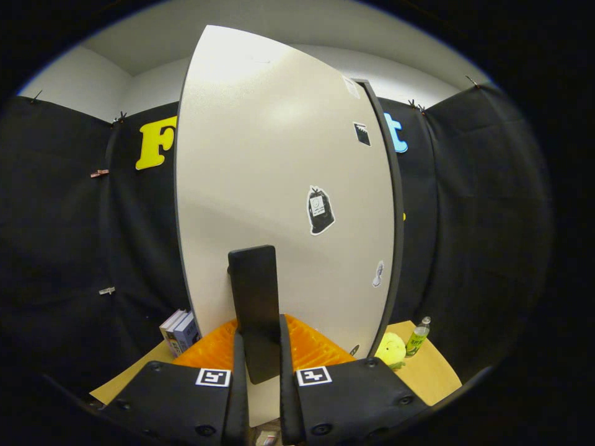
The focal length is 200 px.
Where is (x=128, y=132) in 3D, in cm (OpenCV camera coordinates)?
(-87.4, -59.0, 70.4)

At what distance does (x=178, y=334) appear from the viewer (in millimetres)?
449

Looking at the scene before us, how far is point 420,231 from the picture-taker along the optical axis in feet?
2.933

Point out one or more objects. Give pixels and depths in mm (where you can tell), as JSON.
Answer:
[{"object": "yellow plush toy", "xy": [391, 350], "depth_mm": 416}, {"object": "wooden table", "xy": [430, 375]}, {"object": "black upright handle", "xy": [253, 291]}, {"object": "shoe cabinet door", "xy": [272, 155]}, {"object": "small green bottle", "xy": [418, 338]}]

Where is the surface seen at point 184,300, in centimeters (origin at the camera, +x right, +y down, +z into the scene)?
(-50.9, 41.1, 76.7)

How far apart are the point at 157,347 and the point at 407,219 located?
1.289m

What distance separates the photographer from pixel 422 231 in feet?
2.934

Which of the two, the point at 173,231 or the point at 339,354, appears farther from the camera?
the point at 173,231

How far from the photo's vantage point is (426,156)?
0.874m

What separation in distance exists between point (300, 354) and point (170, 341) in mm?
644

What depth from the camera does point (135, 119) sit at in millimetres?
706

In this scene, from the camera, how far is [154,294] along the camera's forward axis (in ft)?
2.443

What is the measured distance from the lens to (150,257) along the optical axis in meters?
0.744

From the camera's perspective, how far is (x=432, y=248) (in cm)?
89.8

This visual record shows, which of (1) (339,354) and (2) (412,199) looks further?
(2) (412,199)

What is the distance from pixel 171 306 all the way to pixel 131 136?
104.6cm

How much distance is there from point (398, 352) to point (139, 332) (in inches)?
48.08
